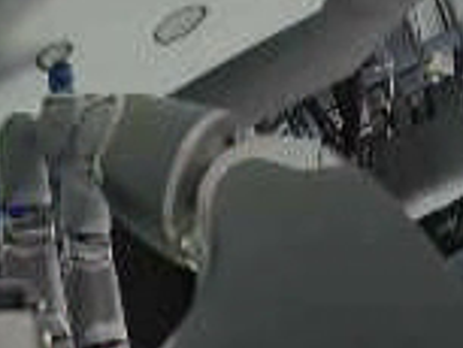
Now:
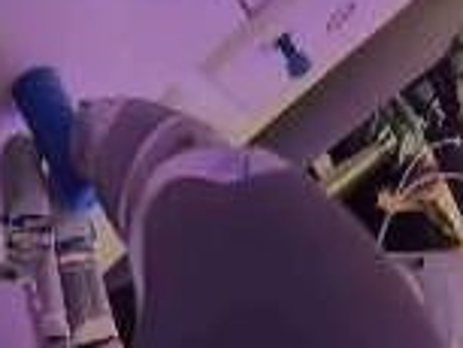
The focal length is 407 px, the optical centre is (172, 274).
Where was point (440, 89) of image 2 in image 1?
[342, 103]
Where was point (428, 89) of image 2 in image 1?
[329, 100]
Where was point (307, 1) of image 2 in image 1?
out of view
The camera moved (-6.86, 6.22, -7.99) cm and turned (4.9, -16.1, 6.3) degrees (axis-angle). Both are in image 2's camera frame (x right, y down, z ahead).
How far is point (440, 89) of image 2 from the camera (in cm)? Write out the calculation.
Match in image 1: (342, 103)
Lens distortion: too large to triangulate
Depth by eye ≈ 72.3 cm
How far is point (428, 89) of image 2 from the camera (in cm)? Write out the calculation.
Match in image 1: (329, 100)
Lens distortion: too large to triangulate
Depth by eye ≈ 75.5 cm
